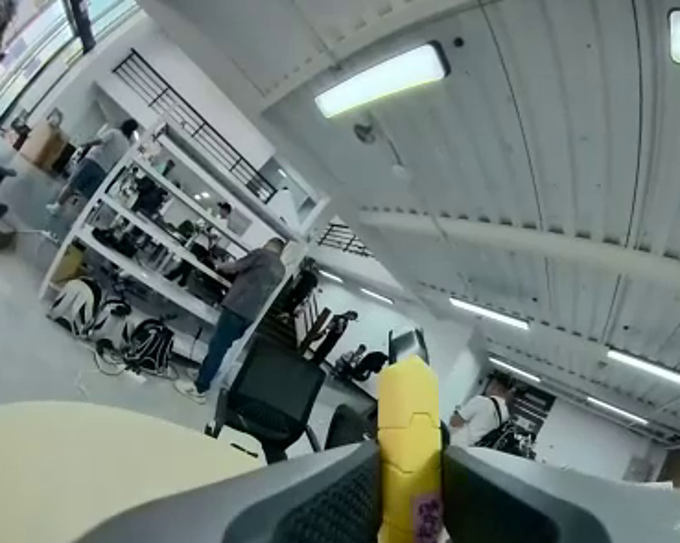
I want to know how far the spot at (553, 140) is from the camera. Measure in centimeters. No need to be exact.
About 137 centimeters.
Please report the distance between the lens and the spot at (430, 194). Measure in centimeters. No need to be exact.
About 281 centimeters.
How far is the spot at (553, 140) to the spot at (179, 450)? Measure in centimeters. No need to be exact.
About 231 centimeters.
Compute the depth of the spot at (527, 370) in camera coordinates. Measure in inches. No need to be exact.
About 144 inches.
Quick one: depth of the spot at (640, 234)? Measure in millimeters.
About 1281 millimeters.
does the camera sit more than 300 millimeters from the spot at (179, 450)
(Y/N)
Y.
